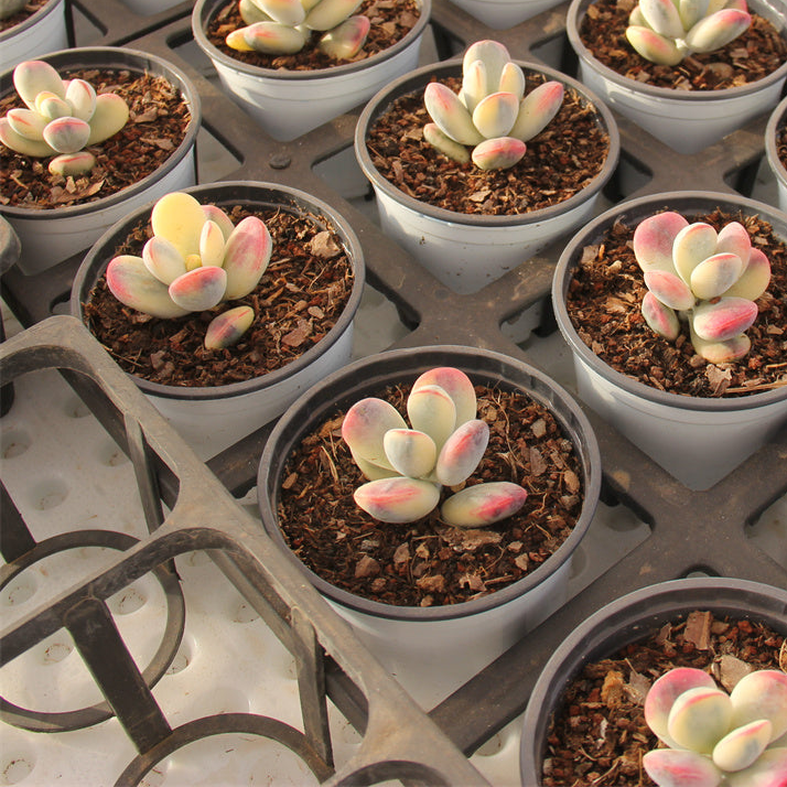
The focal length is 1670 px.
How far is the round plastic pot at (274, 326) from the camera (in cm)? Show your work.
Edges: (133, 382), (332, 207)
Real span ~ 8.2 cm
Apparent span = sqrt((332 - 133)**2 + (382 - 207)**2) = 265 px
Depth = focal length * real span / apparent span = 1670 * 8.2 / 265 = 51.7 cm
